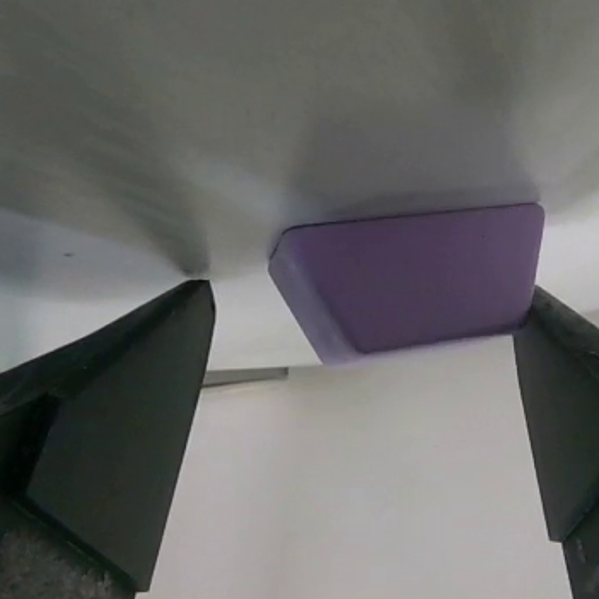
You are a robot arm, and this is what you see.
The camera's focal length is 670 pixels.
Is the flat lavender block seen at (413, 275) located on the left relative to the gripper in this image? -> No
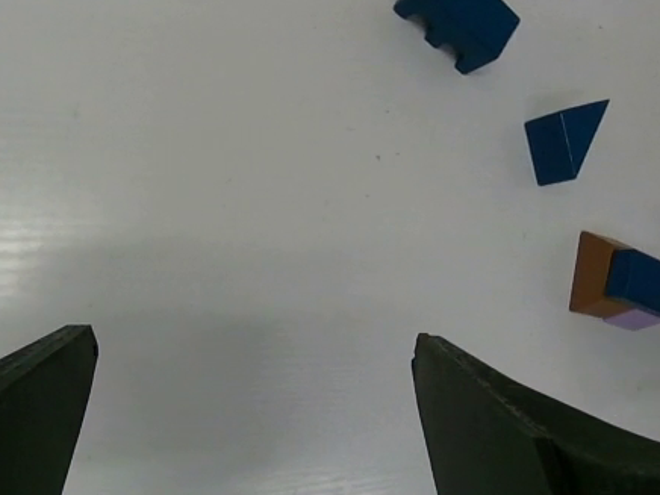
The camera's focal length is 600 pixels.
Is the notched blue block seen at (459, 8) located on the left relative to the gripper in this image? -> No
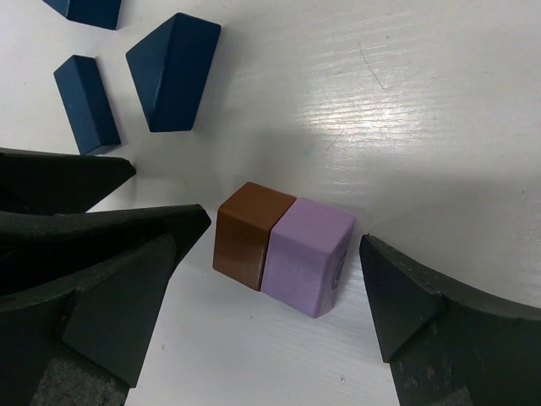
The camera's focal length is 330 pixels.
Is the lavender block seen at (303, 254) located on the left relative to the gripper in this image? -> No
